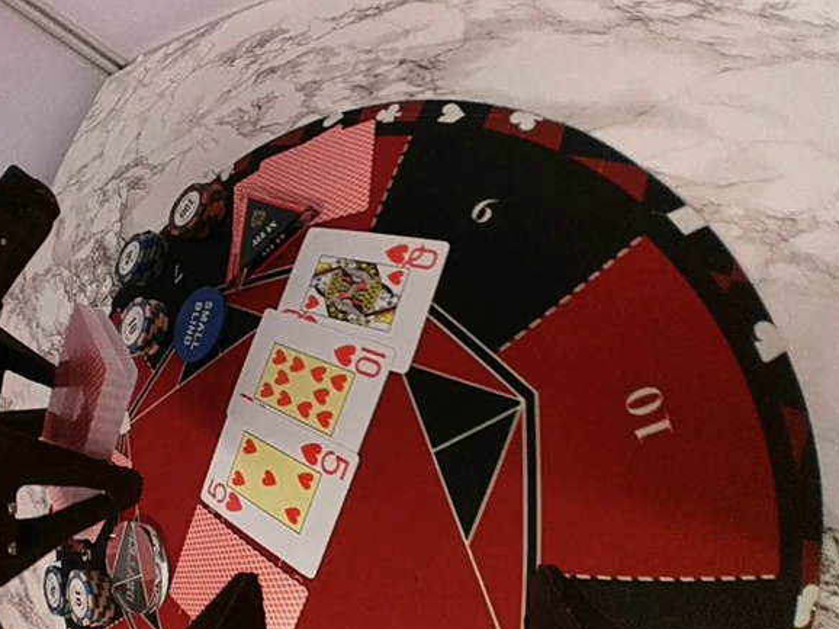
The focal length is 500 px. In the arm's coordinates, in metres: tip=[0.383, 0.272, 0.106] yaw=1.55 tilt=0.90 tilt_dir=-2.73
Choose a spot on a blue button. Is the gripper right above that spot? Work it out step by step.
Blue button: pixel (202, 317)
Going straight down, the gripper lands at: (513, 556)
Error right in the image ≈ -0.179 m
Error up in the image ≈ 0.130 m
Image right, in the arm's axes = (cos(yaw), sin(yaw)) = (cos(1.55), sin(1.55)) = (0.021, 1.000)
Image up, in the arm's axes = (-sin(yaw), cos(yaw)) = (-1.000, 0.021)
Move = error right · image right + error up · image up = -0.179 · (0.021, 1.000) + 0.130 · (-1.000, 0.021) = (-0.134, -0.176) m
Goal = tip + move = (0.383, 0.272) + (-0.134, -0.176) = (0.249, 0.096) m
Length of the move = √((-0.134)² + (-0.176)²) = 0.221 m
Lined up (within 0.02 m)? 0.221 ≥ 0.02, so no
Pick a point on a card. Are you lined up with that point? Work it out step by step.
Card: pixel (366, 285)
Going straight down, the gripper lands at: (513, 556)
Error right in the image ≈ -0.064 m
Error up in the image ≈ 0.124 m
Image right, in the arm's axes = (cos(yaw), sin(yaw)) = (cos(1.55), sin(1.55)) = (0.021, 1.000)
Image up, in the arm's axes = (-sin(yaw), cos(yaw)) = (-1.000, 0.021)
Move = error right · image right + error up · image up = -0.064 · (0.021, 1.000) + 0.124 · (-1.000, 0.021) = (-0.125, -0.061) m
Goal = tip + move = (0.383, 0.272) + (-0.125, -0.061) = (0.258, 0.211) m
Length of the move = √((-0.125)² + (-0.061)²) = 0.139 m
Lined up (within 0.02 m)? 0.139 ≥ 0.02, so no
